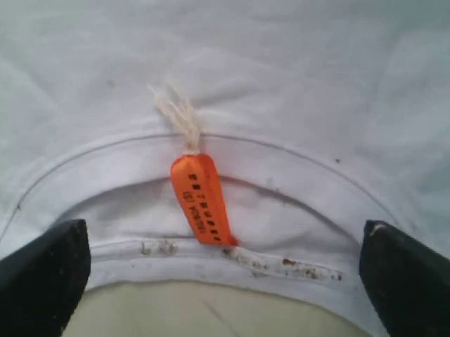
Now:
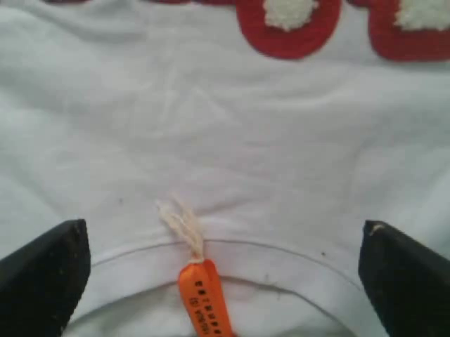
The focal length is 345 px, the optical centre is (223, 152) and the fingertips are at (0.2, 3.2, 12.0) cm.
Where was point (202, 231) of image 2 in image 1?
[200, 124]
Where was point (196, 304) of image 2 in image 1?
[190, 199]
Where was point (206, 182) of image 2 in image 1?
[206, 66]
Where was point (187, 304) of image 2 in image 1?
[180, 198]
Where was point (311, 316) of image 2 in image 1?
[318, 227]
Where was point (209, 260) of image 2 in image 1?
[207, 155]
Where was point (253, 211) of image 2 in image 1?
[259, 105]
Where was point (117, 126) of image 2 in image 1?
out of view
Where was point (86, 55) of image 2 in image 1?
out of view
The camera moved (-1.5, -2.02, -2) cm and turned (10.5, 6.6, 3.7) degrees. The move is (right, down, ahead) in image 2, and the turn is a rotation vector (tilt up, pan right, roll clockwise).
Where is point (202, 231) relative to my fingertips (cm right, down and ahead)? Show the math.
In image 1: (200, 124)
Lens distortion: small
With the camera's turn undone = (200, 124) rotated by (-10.5, -6.6, -3.7) degrees = (160, 190)
Disparity in x = 160 − 202 = -42 px
Pixels from centre = 160 − 223 = -63 px
Depth = (focal length × move right − pixels from centre × move ahead) / disparity = (345 × (-1.5) − (-63) × (-2)) / (-42) = (-517.5 − 126) / (-42) = -643.5 / (-42) = 15.3 cm
Right of the camera = (x − centre x) × depth / focal length = (202 − 223) × 15.3 / 345 = -0.9 cm
Down from the camera = (y − centre y) × depth / focal length = (231 − 152) × 15.3 / 345 = 3.5 cm
Offset = (right, down, depth) − fingertips = (-0.9, 3.5, 15.3) − (0.2, 3.2, 12.0) = (-1.1, 0.3, 3.3) cm
Between the fingers? no
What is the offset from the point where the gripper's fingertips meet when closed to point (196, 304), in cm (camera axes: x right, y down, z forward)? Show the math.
In image 1: (190, 199)
Lens distortion: small
With the camera's turn undone = (190, 199) rotated by (-10.5, -6.6, -3.7) degrees = (152, 271)
Disparity in x = 152 − 196 = -44 px
Pixels from centre = 152 − 223 = -71 px
Depth = (focal length × move right − pixels from centre × move ahead) / disparity = (345 × (-1.5) − (-71) × (-2)) / (-44) = (-517.5 − 142) / (-44) = -659.5 / (-44) = 15.0 cm
Right of the camera = (x − centre x) × depth / focal length = (196 − 223) × 15.0 / 345 = -1.2 cm
Down from the camera = (y − centre y) × depth / focal length = (304 − 152) × 15.0 / 345 = 6.6 cm
Offset = (right, down, depth) − fingertips = (-1.2, 6.6, 15.0) − (0.2, 3.2, 12.0) = (-1.4, 3.4, 3.0) cm
Between the fingers? no
